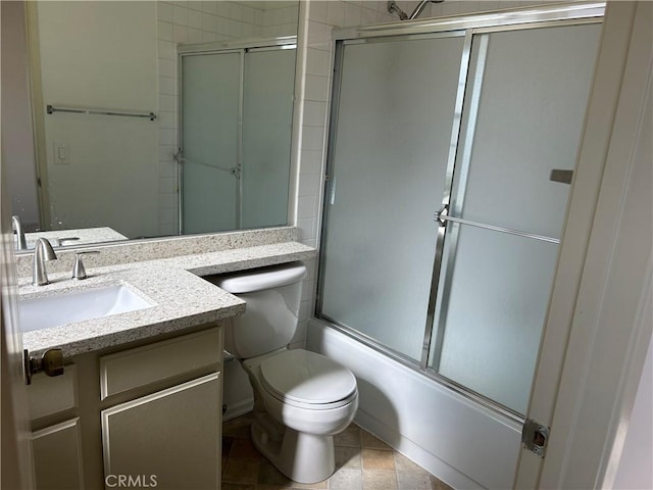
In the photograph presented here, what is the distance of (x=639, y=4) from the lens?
1.79ft

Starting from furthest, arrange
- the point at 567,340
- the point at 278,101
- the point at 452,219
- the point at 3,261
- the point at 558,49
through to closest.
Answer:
the point at 278,101 → the point at 452,219 → the point at 558,49 → the point at 567,340 → the point at 3,261

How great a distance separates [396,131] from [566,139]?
704mm

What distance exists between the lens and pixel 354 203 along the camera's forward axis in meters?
2.27

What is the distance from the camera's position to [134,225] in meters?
1.85

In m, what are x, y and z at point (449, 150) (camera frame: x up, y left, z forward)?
(0.36, -0.47, 1.87)

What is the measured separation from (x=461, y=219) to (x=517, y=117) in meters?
0.41

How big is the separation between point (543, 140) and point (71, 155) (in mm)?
1579

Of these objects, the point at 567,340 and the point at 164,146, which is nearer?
the point at 567,340

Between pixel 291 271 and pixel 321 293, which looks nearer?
pixel 291 271

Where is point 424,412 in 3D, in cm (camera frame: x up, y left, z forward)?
(-69, -40, 202)

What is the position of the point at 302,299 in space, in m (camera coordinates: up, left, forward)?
(-0.27, 0.12, 2.43)

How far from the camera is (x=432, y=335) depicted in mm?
2021

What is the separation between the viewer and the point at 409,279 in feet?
6.87

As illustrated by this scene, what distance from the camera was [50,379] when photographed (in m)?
1.17

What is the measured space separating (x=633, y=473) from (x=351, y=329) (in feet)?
5.63

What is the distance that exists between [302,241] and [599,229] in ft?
5.92

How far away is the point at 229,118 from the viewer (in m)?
2.13

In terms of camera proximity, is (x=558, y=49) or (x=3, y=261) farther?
(x=558, y=49)

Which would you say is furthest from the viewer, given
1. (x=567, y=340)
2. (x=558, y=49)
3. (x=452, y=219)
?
(x=452, y=219)

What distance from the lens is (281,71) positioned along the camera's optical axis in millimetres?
2188

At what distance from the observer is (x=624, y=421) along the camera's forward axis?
24.4 inches

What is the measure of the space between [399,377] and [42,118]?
1643mm
